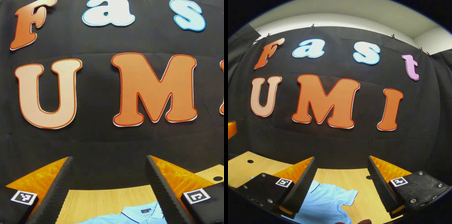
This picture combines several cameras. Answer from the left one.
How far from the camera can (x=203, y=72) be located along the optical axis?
549 mm

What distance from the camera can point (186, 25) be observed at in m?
0.54

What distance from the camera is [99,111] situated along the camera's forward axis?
58.2 centimetres

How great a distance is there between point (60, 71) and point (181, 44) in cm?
55.6

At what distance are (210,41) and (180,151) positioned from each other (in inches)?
24.26

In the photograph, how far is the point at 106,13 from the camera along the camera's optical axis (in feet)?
1.80

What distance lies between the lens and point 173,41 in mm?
560

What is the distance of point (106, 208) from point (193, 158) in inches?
18.04

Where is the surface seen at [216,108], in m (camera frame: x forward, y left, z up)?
(0.548, -0.472, 0.005)

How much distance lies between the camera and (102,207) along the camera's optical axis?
48.3 centimetres

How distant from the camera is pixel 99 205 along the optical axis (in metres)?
0.50

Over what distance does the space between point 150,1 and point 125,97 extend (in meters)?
0.59

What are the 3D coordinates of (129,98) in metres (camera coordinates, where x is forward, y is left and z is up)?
(0.574, -0.068, 0.058)

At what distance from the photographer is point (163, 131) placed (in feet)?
2.00

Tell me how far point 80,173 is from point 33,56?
63.9 centimetres

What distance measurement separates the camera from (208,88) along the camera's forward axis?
54.8cm

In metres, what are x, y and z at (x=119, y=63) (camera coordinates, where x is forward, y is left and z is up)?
(0.557, -0.029, 0.217)

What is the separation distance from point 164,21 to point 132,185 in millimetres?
912
